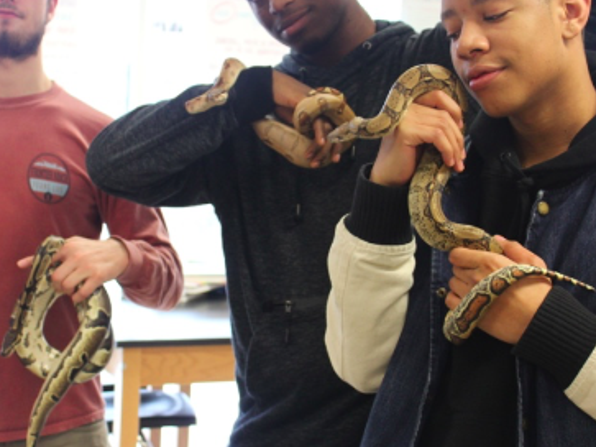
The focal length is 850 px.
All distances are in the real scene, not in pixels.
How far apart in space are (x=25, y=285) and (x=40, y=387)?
0.28m

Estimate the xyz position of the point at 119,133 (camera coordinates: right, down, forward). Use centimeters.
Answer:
(-42, -21, 195)

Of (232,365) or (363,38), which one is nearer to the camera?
(363,38)

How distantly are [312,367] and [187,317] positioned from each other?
180 cm

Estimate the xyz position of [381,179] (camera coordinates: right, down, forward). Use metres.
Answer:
(0.15, -0.08, 1.51)

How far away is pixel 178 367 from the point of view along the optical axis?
10.2 ft

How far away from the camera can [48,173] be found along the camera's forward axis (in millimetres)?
2194

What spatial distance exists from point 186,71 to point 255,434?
17.7 feet

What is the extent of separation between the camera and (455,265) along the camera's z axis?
1459 mm

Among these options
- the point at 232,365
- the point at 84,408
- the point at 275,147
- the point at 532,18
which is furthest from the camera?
the point at 232,365

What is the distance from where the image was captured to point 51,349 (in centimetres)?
210

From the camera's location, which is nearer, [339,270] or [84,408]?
[339,270]

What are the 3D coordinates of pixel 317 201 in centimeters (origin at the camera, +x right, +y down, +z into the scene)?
(4, -5, 188)

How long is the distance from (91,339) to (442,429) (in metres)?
0.87

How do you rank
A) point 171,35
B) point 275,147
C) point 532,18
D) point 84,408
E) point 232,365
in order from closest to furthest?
point 532,18, point 275,147, point 84,408, point 232,365, point 171,35

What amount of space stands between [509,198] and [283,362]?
2.06 feet

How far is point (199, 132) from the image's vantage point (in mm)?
1865

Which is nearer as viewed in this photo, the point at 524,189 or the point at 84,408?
the point at 524,189

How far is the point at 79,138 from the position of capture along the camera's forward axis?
2.27 m

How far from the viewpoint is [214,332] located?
3249 mm

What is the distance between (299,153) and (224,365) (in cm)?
162

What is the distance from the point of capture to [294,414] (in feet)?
6.09

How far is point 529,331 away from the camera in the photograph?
131 centimetres
